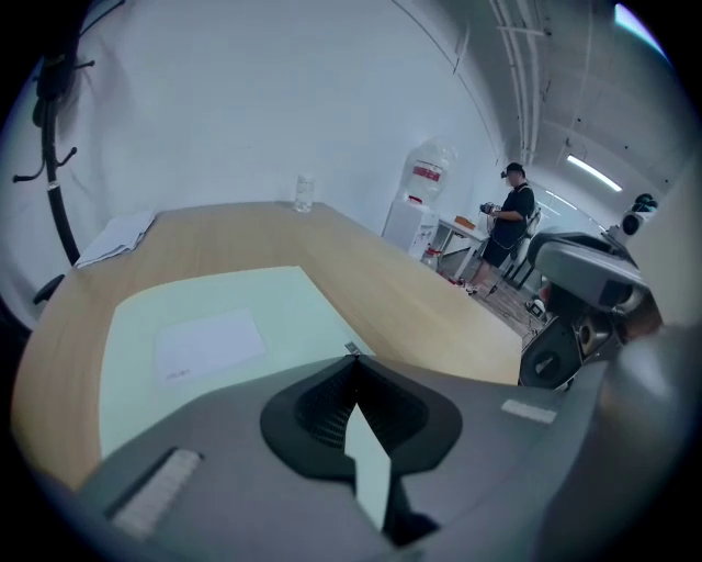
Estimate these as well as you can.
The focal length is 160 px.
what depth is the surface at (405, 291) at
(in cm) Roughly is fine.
35 cm
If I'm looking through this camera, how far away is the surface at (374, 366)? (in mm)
88 mm
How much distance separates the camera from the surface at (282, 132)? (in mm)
526 mm
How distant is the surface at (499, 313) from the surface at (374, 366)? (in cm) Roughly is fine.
279 cm
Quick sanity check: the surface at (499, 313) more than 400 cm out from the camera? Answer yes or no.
no
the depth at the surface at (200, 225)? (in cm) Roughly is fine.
37 cm
